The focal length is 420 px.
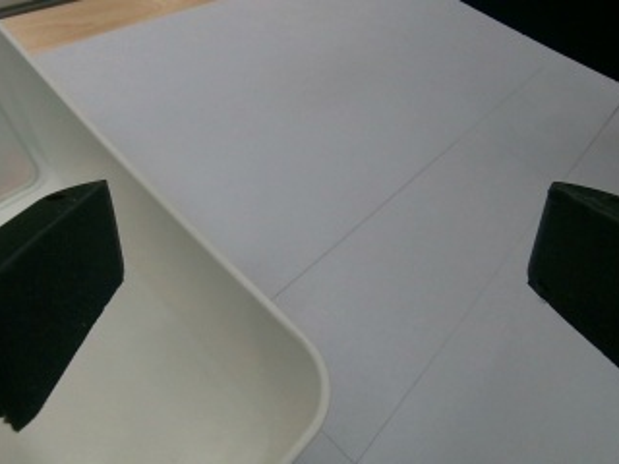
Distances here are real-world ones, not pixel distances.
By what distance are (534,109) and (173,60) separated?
368 millimetres

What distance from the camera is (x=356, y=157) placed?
34.5 cm

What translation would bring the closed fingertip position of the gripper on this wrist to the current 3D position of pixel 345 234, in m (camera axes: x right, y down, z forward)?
(0.023, 0.007, 0.187)

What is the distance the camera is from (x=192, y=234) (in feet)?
0.516

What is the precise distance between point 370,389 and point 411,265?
93 millimetres

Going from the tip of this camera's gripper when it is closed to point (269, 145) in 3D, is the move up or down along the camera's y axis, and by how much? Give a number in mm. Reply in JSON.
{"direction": "up", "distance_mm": 64}

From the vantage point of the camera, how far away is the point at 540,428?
238mm

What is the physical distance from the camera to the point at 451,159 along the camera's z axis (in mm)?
367

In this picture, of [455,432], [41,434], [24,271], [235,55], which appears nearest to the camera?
[24,271]

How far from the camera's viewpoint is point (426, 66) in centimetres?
45.5

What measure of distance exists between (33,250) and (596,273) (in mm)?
95

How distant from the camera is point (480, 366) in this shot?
0.833ft

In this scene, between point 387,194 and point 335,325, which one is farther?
point 387,194

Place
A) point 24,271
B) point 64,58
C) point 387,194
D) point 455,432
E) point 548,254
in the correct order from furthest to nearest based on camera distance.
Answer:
point 64,58
point 387,194
point 455,432
point 548,254
point 24,271

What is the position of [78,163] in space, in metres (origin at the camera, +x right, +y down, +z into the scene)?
(-0.122, -0.036, 0.218)

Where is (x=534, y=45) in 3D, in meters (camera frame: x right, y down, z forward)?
(0.284, -0.236, 0.534)

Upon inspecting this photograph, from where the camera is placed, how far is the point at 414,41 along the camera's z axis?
0.483m

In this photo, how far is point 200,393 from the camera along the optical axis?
21.1 centimetres

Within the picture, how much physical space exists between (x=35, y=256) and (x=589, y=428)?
11.55 inches

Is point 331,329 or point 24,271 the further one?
point 331,329

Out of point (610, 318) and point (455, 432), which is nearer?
point (610, 318)

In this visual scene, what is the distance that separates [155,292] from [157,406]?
0.200 ft

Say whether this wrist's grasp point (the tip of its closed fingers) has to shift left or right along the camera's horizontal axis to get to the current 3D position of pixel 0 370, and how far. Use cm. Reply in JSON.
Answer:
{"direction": "left", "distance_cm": 4.5}

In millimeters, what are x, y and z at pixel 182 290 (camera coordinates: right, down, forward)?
(-61, 29, 201)

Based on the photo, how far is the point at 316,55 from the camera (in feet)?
1.402

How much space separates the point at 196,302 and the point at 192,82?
24.2 cm

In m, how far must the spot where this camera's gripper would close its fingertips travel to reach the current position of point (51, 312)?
0.062
